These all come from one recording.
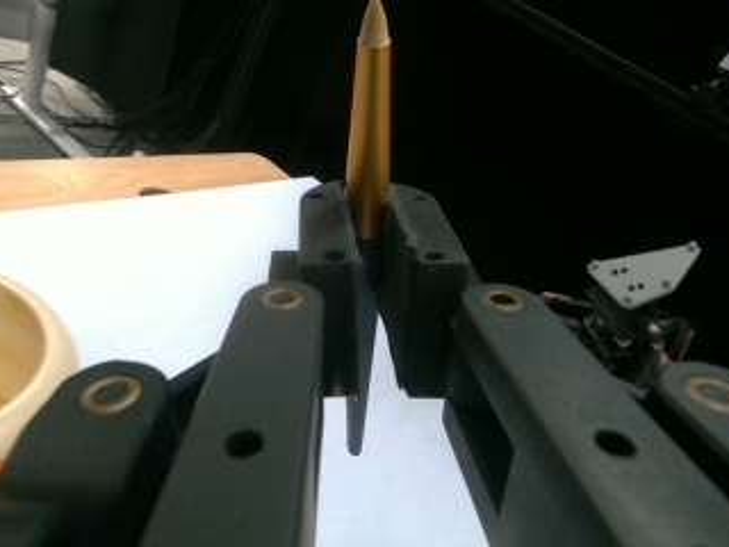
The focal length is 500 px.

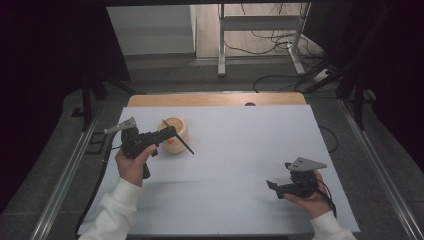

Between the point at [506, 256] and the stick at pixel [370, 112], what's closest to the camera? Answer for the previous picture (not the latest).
the stick at pixel [370, 112]
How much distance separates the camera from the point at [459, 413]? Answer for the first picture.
8.4cm
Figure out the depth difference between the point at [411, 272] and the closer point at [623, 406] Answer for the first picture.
2.7cm
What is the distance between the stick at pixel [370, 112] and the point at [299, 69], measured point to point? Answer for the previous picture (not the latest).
163.3cm
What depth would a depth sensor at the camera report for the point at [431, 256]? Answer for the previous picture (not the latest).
8.7cm
